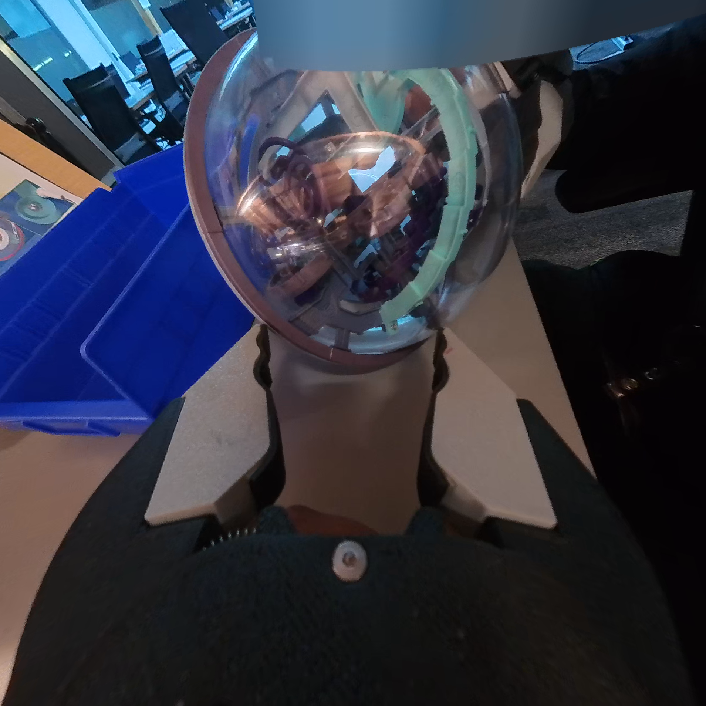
**whats closer to the camera pixel [539, 475] or pixel [435, 607]**
pixel [435, 607]

**What distance separates pixel [435, 607] from pixel [145, 305]? Report lengths in centimeters. Digits only.**
19.3

**How much distance separates the camera from pixel [183, 14]? Report lengths in centimeters. Digits only.**
161.0

